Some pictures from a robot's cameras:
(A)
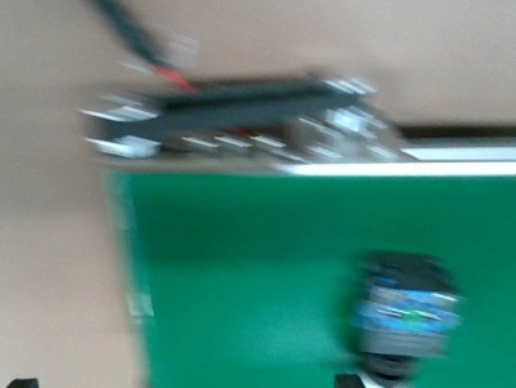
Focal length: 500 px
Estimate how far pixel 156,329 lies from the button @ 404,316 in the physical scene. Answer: About 5.0 in.
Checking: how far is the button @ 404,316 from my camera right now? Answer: The depth is 9.5 in.
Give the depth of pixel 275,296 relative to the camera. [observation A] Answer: 9.8 in.
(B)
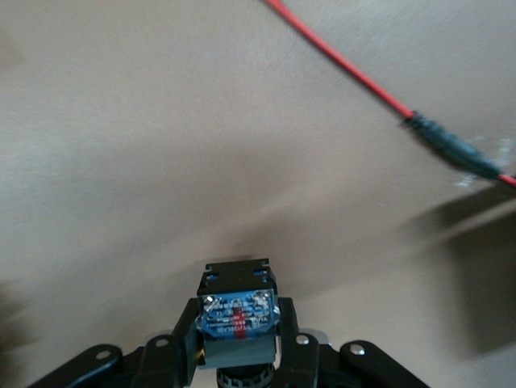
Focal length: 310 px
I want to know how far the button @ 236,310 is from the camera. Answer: Roughly 5.3 in from the viewpoint.
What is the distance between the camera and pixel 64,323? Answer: The camera is 7.1 in from pixel 64,323.
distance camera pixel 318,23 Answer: About 5.7 in.
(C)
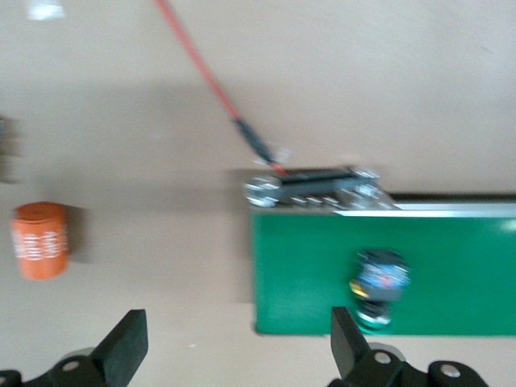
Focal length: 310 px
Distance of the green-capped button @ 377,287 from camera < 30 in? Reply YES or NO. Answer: YES
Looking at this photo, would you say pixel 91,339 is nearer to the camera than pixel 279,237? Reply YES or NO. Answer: NO
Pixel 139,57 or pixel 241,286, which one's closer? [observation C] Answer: Pretty sure it's pixel 139,57.
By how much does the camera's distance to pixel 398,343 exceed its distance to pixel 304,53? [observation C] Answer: Just about 5.9 in.
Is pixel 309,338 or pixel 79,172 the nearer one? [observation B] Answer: Pretty sure it's pixel 309,338.
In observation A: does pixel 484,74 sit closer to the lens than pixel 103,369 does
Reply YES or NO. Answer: YES
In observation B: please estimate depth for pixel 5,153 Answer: That's 6.0 in.
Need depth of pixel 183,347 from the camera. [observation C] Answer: The depth is 17.9 in.
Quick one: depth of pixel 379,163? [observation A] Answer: Depth: 8.4 in.
